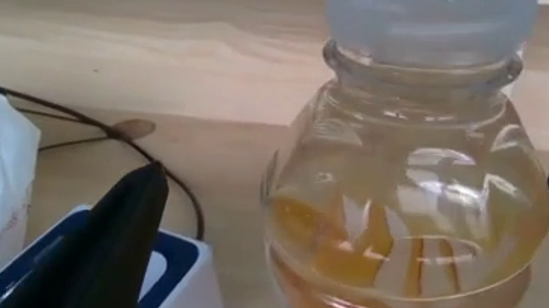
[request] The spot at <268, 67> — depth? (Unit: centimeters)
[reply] 48.4
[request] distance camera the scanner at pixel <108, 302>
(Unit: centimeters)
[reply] 8.6
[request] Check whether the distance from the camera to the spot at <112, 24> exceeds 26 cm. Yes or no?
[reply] Yes
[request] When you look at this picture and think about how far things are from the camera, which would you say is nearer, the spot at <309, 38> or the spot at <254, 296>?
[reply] spot at <254, 296>
